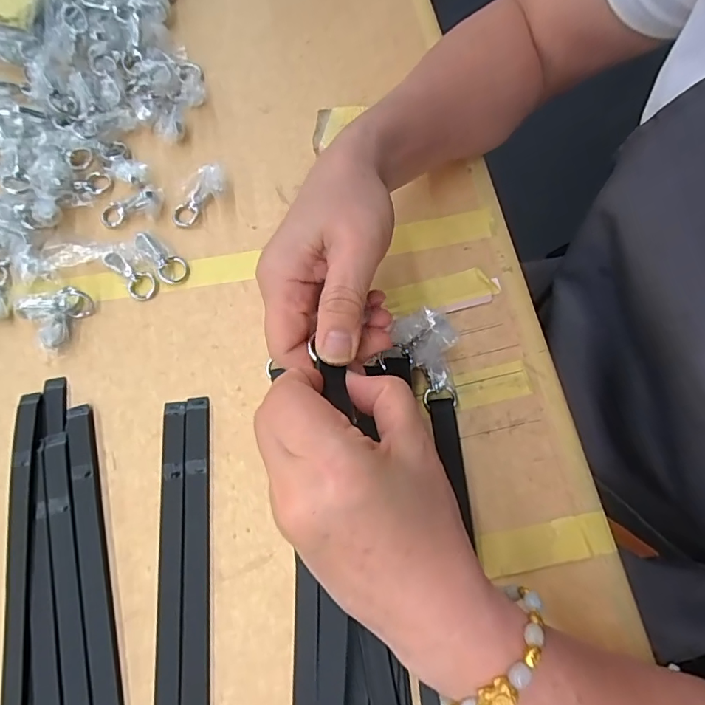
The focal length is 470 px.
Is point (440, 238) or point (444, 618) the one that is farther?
point (440, 238)

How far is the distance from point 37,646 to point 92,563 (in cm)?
5.5

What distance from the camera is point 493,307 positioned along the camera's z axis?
0.339 m

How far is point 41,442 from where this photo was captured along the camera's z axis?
326 millimetres

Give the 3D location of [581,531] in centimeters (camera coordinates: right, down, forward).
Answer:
(14.0, 11.0, 29.4)

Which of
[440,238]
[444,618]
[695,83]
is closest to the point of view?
[444,618]

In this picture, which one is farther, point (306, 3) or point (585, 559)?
point (306, 3)

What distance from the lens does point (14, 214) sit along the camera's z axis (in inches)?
14.61

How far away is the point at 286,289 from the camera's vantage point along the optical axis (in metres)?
0.241

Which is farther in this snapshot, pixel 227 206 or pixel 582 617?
pixel 227 206

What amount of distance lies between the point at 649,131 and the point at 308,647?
0.361 metres

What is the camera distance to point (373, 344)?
256mm

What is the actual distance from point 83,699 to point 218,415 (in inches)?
7.25

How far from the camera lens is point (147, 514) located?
0.317 metres

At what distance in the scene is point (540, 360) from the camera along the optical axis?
32.5 cm

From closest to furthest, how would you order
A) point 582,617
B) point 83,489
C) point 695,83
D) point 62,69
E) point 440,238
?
point 695,83 < point 582,617 < point 83,489 < point 440,238 < point 62,69

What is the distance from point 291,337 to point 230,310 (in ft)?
0.425

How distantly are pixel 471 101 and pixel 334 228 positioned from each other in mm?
161

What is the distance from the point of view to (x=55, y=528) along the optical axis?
31.1 centimetres

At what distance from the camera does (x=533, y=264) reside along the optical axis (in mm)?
556

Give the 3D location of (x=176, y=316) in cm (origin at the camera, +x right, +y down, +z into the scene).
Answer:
(-13.3, -2.7, 35.6)

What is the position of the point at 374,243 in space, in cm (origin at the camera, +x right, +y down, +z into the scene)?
(1.1, -5.5, 23.8)

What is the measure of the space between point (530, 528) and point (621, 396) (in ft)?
0.461
